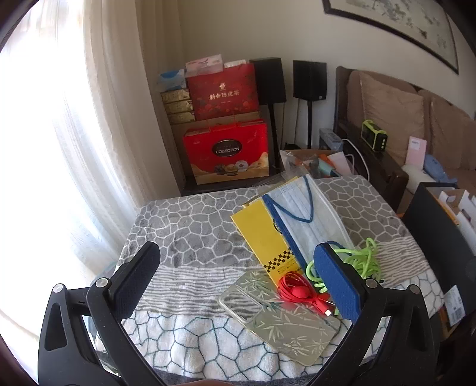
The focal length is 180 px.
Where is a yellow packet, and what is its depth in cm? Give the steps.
Pixel: (262, 235)
Opposite edges: (252, 251), (282, 234)
Apparent size = sqrt((282 - 252)**2 + (251 - 234)**2) = 34 px
Actual size ~ 4.6 cm
Depth = focal length * actual size / apparent size = 180 * 4.6 / 34 = 24.4 cm
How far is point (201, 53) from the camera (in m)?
0.849
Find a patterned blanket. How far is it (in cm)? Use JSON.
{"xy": [184, 226], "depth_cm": 36.3}
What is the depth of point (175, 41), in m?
0.673
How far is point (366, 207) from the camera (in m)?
0.326
